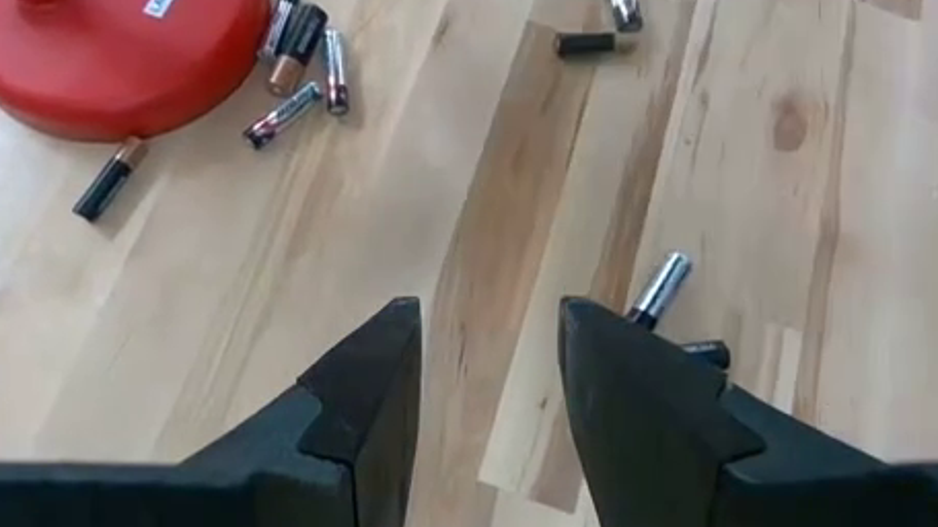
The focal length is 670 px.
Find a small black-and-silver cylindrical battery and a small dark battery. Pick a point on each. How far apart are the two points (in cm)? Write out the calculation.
Small black-and-silver cylindrical battery: at (258, 134), depth ≈ 31.3 cm
Small dark battery: at (116, 169), depth ≈ 29.9 cm
Offset in the image plane ≈ 6.3 cm
Depth offset = 31.3 − 29.9 = 1.4 cm
Distance = √(offset in the image plane² + depth offset²) = √(6.3² + 1.4²) = 6.5 cm
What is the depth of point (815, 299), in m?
0.33
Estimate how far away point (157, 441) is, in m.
0.28
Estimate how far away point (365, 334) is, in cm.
8.9
